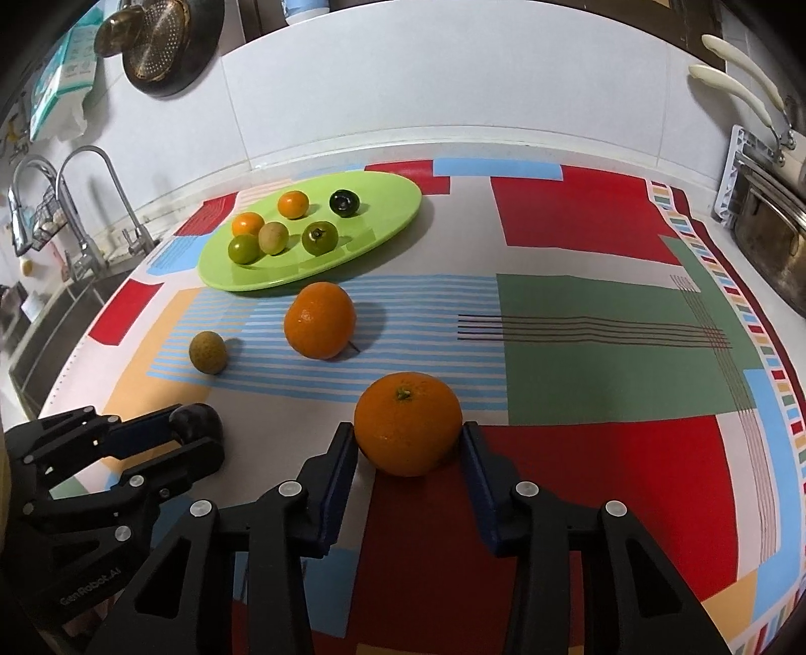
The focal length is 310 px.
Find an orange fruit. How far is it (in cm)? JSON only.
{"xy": [407, 421], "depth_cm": 9.9}
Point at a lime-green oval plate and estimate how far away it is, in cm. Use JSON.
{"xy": [390, 198], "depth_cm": 26.8}
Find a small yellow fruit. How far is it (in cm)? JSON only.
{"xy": [208, 351], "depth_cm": 15.6}
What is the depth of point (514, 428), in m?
0.128
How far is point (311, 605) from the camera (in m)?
0.085
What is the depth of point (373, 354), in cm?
16.5
